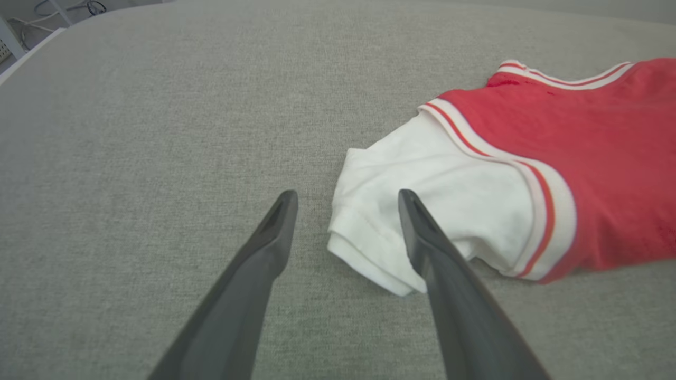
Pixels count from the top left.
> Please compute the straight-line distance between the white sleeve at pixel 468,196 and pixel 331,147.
I'd say 86 millimeters.
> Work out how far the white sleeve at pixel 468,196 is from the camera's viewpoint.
Somewhere near 115 millimeters.
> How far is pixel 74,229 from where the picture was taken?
138 millimeters, roughly.
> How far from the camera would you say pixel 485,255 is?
123 millimeters or so.
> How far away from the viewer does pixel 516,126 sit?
About 164 millimeters.
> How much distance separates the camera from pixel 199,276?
Around 128 millimeters.
